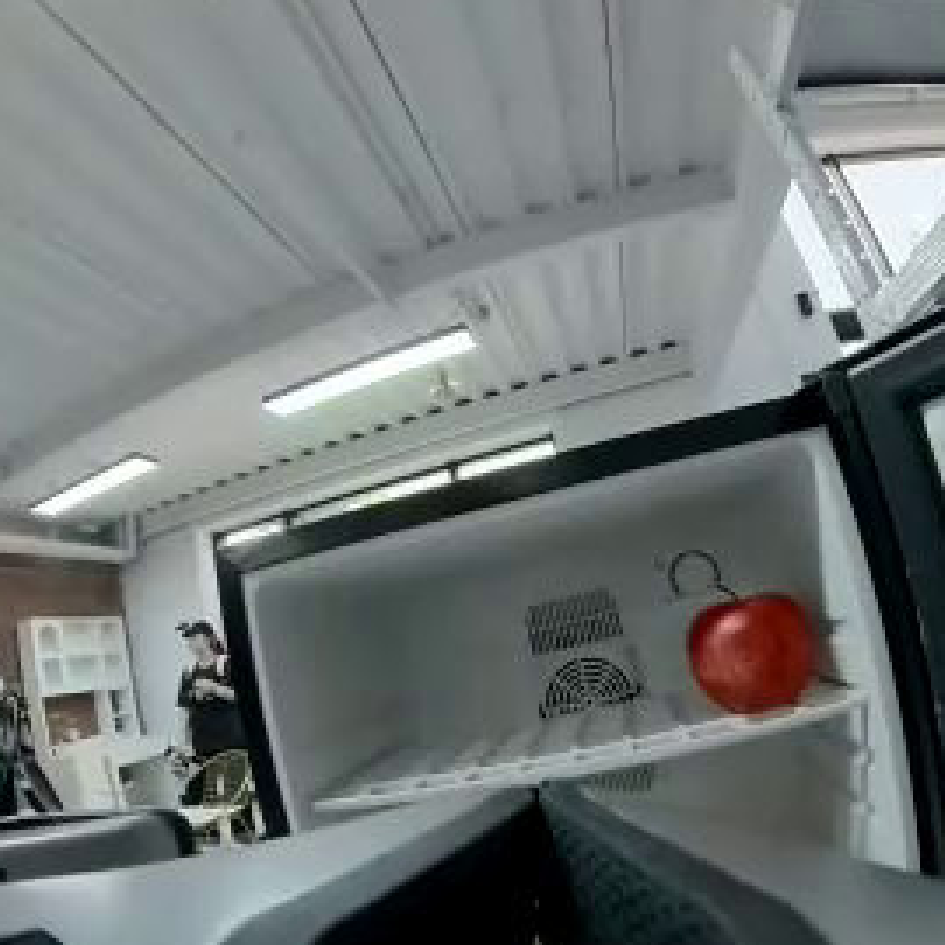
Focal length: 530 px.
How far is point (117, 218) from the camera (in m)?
1.52
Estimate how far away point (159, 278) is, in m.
1.89
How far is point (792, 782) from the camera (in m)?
0.42
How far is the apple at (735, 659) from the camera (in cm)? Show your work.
Real size ≈ 7.5 cm
Endpoints: (691, 671), (813, 640)
Size in pixels = sqrt((813 - 691)^2 + (671 - 640)^2) = 126 px
Depth = focal length * real size / size in pixels = 530 * 7.5 / 126 = 31.5 cm
